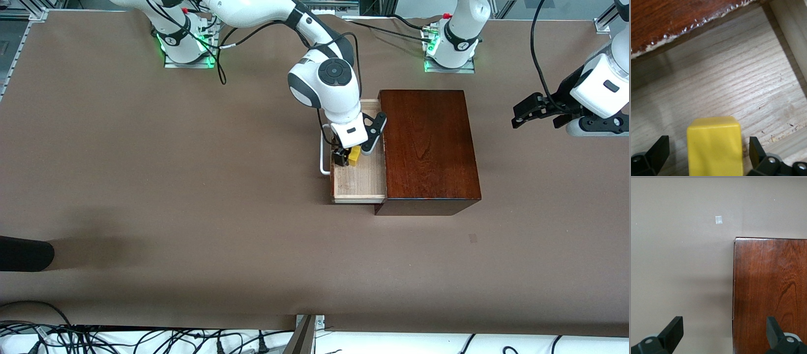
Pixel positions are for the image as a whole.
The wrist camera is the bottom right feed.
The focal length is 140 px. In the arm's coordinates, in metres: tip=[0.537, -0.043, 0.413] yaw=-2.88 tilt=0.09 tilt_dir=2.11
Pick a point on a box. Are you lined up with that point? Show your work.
Box: at (780, 295)
Spot straight below the gripper: (728, 265)
Error right in the image ≈ 0.142 m
Error up in the image ≈ -0.055 m
Image right, in the arm's axes = (cos(yaw), sin(yaw)) = (cos(-2.88), sin(-2.88)) = (-0.966, -0.259)
Image up, in the arm's axes = (-sin(yaw), cos(yaw)) = (0.259, -0.966)
Move = error right · image right + error up · image up = 0.142 · (-0.966, -0.259) + (-0.055) · (0.259, -0.966) = (-0.151, 0.016) m
New position = tip + move = (0.537, -0.043) + (-0.151, 0.016) = (0.386, -0.027) m
Distance to move = √((-0.151)² + 0.016²) = 0.152 m
Lined up (within 0.02 m)? 0.152 ≥ 0.02, so no
